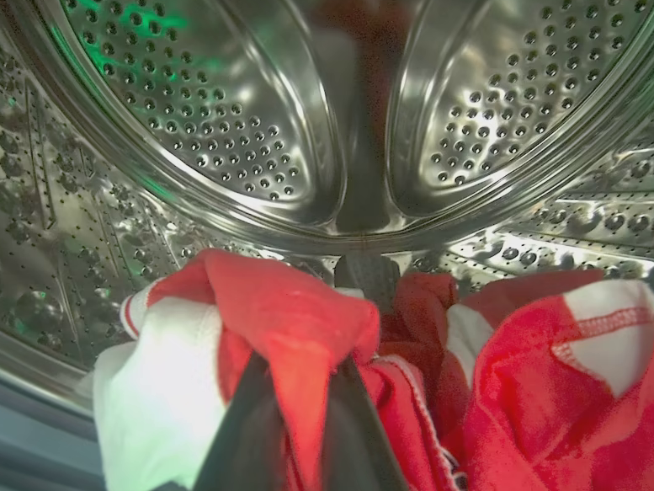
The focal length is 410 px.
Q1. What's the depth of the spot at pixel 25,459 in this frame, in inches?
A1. The depth is 5.5 inches.

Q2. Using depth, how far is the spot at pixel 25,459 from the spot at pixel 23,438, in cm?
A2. My estimate is 0.8 centimetres.

